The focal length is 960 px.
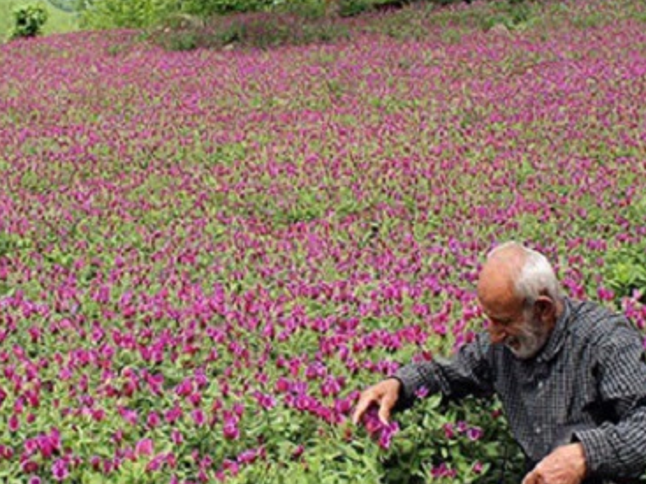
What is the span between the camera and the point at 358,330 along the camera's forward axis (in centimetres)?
477

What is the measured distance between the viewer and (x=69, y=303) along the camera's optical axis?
535cm

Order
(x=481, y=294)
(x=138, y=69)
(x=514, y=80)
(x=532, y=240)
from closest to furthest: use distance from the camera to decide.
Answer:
(x=481, y=294), (x=532, y=240), (x=514, y=80), (x=138, y=69)

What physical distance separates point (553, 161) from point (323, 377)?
467 centimetres

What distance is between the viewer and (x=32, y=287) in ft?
19.1

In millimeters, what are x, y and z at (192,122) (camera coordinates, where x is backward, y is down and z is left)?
(-11238, -1420, 1546)

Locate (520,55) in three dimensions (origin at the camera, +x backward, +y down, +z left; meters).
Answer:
(-14.20, -2.78, -2.94)

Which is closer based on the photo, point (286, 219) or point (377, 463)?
point (377, 463)

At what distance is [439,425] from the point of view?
3.94m

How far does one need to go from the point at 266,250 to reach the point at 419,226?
1.14 metres

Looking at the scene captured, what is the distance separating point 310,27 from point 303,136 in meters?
9.71

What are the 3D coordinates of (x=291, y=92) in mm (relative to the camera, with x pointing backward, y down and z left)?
(-12754, -2012, 426)

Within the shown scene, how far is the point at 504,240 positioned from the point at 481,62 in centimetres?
803

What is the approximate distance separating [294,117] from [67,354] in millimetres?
7136

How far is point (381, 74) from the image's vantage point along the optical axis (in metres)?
13.7

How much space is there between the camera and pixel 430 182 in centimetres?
794

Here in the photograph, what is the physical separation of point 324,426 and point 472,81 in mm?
9346

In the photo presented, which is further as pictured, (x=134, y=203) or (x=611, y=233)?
(x=134, y=203)

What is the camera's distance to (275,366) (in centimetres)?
442

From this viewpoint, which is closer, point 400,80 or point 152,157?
point 152,157

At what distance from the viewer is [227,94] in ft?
42.5

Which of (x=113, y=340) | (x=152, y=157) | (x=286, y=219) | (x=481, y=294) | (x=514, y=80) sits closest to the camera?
(x=481, y=294)

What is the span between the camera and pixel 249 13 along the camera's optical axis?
78.9 ft
